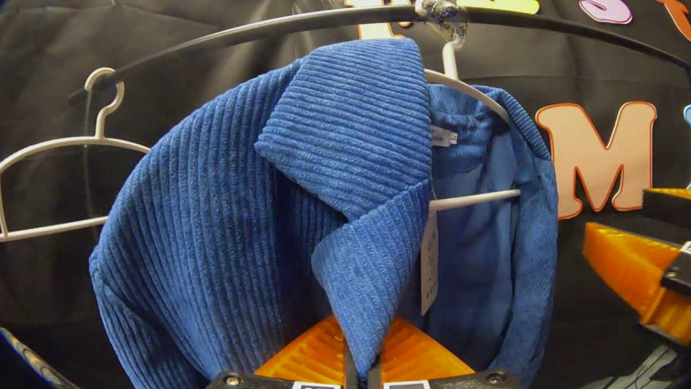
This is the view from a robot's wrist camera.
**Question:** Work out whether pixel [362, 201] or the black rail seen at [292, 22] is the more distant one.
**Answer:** the black rail seen at [292, 22]

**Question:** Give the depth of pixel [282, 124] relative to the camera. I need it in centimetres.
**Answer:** 9.4 cm

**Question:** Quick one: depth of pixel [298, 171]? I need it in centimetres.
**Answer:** 9.4 cm

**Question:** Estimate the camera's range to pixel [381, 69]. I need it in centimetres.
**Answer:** 10.6 cm

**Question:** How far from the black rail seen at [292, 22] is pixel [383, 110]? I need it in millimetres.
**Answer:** 157 mm

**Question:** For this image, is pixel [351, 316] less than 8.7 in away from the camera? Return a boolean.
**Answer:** true

